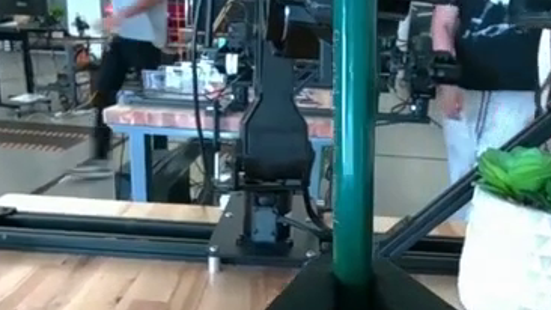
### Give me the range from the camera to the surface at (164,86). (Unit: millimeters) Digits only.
1843

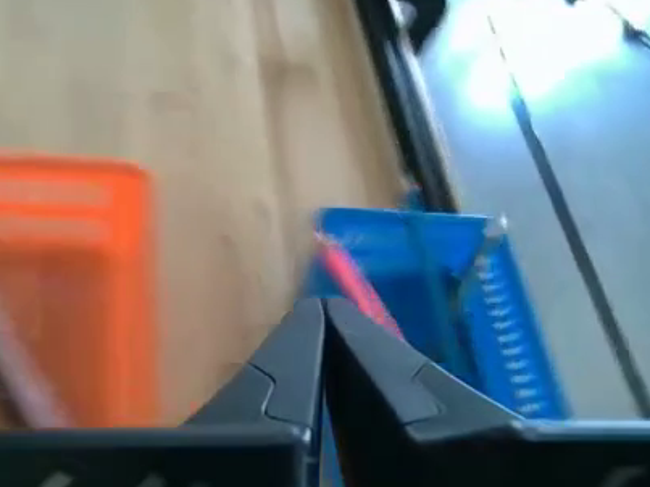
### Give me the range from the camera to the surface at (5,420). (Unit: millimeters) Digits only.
204

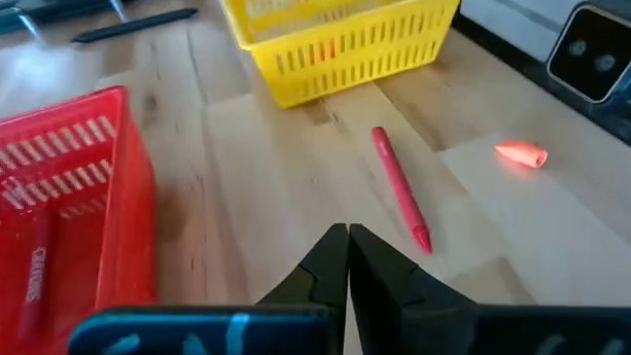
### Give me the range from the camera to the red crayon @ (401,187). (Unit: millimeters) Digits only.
174

